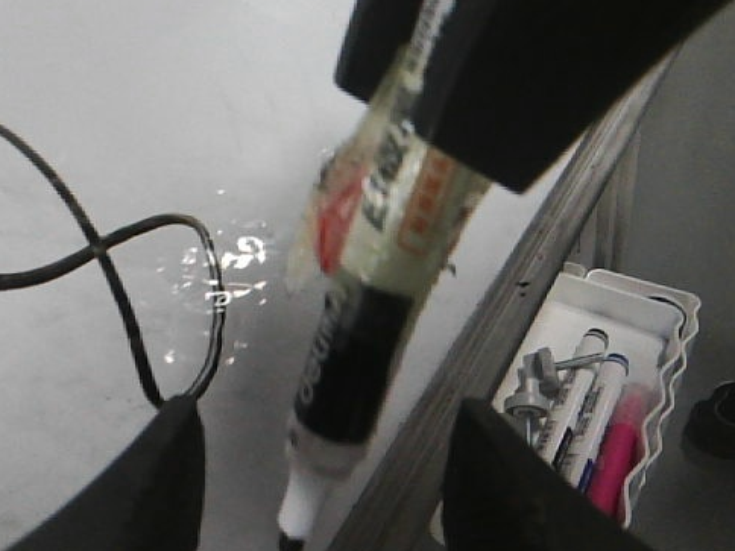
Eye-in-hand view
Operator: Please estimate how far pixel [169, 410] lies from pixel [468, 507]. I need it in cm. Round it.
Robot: Estimated: 4 cm.
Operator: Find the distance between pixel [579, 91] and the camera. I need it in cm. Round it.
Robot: About 10 cm.
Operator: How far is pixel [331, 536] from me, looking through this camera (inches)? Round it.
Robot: About 8 in from the camera.
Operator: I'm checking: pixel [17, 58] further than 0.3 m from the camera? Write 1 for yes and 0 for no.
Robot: 0
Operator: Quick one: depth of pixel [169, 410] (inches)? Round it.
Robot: Maybe 4 in.
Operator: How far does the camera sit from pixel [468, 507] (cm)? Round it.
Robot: Its depth is about 10 cm.
